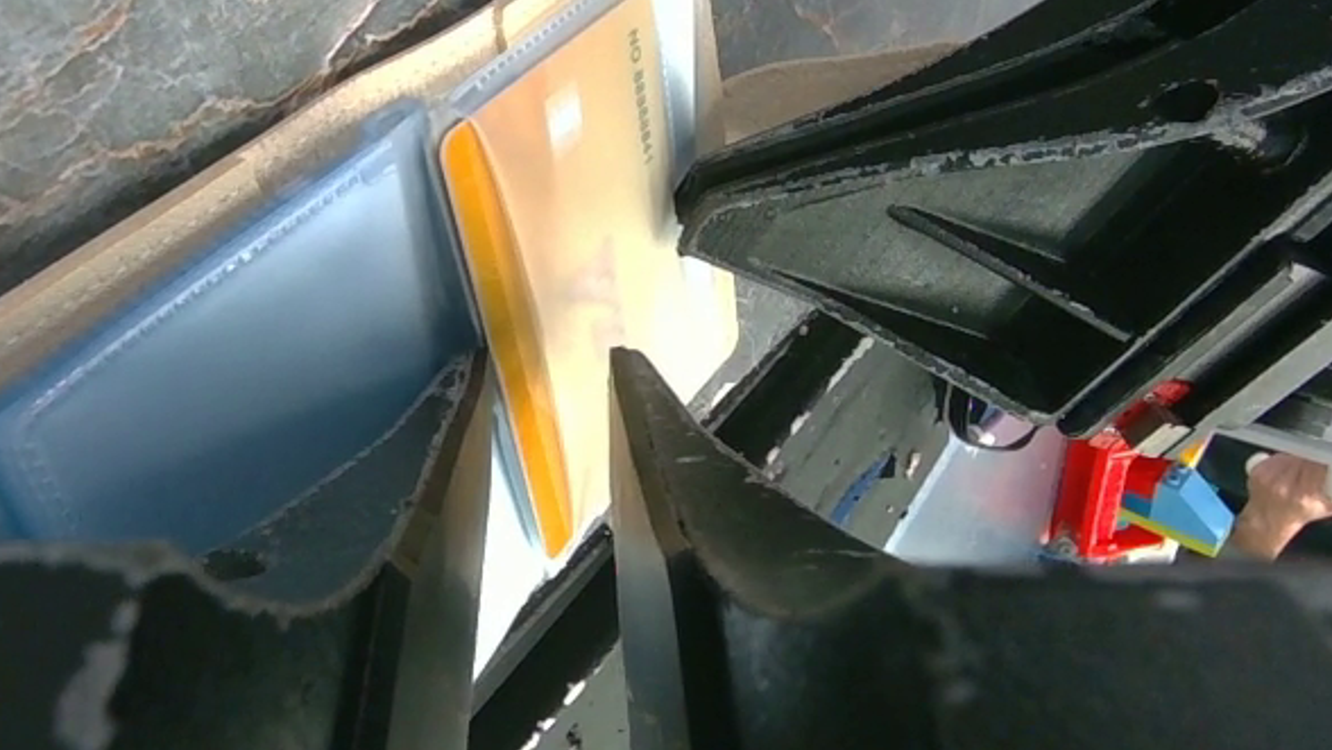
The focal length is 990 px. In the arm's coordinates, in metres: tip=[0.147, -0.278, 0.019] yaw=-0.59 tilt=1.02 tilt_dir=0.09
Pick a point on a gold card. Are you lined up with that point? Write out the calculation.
Gold card: pixel (556, 159)
Where the gripper would land if lowered vertically: (531, 368)
Gap right in the image ≈ 0.008 m
Gap up in the image ≈ 0.032 m
Image right, in the arm's axes = (cos(yaw), sin(yaw)) = (cos(-0.59), sin(-0.59)) = (0.831, -0.556)
Image up, in the arm's axes = (-sin(yaw), cos(yaw)) = (0.556, 0.831)
Move = gap right × image right + gap up × image up = 0.008 × (0.831, -0.556) + 0.032 × (0.556, 0.831) = (0.024, 0.022) m
New position = tip + move = (0.147, -0.278) + (0.024, 0.022) = (0.171, -0.256) m
Distance to move = √(0.024² + 0.022²) = 0.033 m
Lined up (within 0.02 m)? 0.033 ≥ 0.02, so no
